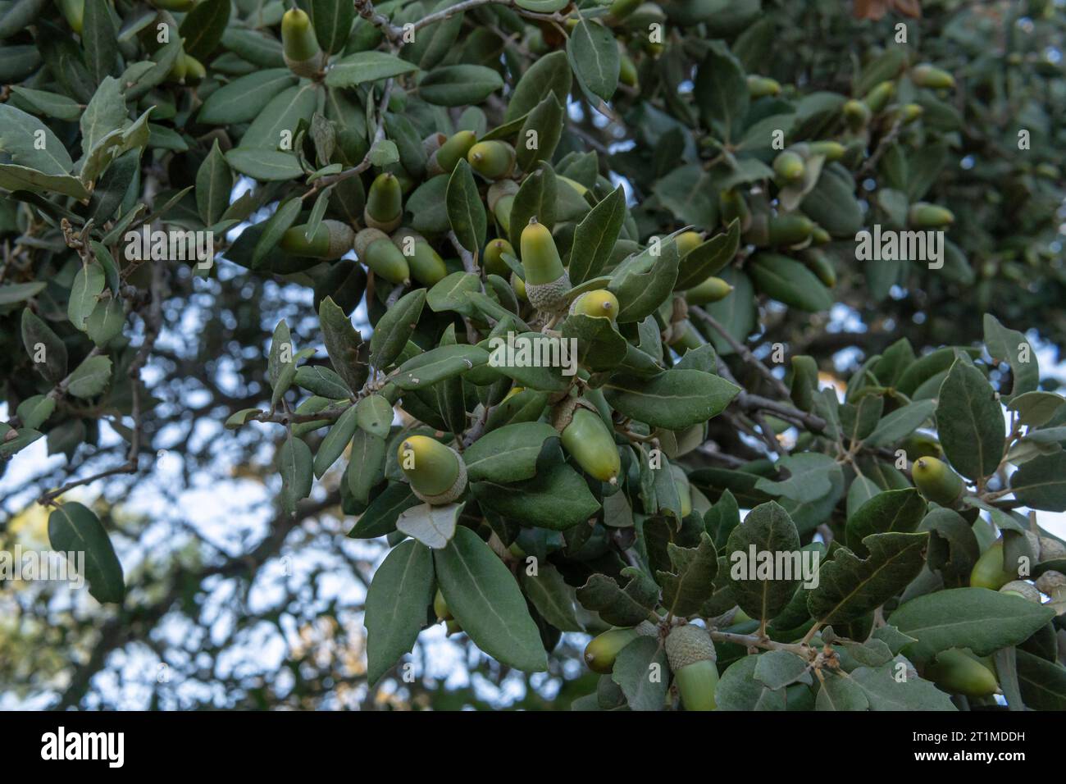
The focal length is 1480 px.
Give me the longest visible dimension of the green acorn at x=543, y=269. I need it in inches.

1.2

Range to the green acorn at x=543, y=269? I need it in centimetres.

47.7

